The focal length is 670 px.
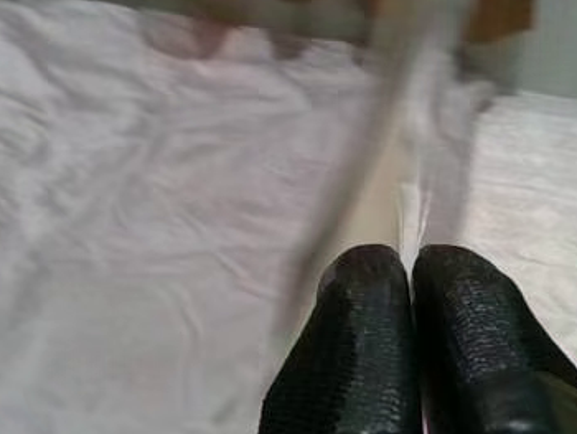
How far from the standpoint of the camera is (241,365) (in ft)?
1.568

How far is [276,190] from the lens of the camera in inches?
27.60

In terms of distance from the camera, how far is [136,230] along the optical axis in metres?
0.638

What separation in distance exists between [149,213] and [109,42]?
17.84 inches

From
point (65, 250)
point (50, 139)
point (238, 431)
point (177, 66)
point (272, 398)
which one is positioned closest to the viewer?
point (272, 398)

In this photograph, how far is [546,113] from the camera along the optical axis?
91.1 cm

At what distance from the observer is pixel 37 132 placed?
0.797 metres

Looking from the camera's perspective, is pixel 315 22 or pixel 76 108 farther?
pixel 315 22

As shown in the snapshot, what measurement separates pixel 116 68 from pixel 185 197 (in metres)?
0.340

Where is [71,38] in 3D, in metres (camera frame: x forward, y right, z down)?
(1.006, -0.310, -0.256)

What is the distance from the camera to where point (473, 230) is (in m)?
0.675

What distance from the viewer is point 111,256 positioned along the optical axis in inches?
23.65

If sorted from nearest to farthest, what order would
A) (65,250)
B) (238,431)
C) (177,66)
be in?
(238,431) → (65,250) → (177,66)

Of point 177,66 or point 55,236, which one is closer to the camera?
point 55,236

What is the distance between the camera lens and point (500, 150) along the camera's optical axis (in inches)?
32.30

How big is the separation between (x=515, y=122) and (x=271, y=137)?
0.339 meters

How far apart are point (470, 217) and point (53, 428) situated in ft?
1.479

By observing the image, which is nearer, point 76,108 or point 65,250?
point 65,250

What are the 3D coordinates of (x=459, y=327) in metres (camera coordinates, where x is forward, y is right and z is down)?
(0.071, 0.018, 0.012)

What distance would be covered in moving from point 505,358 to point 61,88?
0.896 m

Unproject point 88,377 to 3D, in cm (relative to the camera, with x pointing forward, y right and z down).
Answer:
(46.8, -13.3, 10.8)

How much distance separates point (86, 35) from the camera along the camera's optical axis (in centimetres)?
102.2

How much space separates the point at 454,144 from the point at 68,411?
540mm
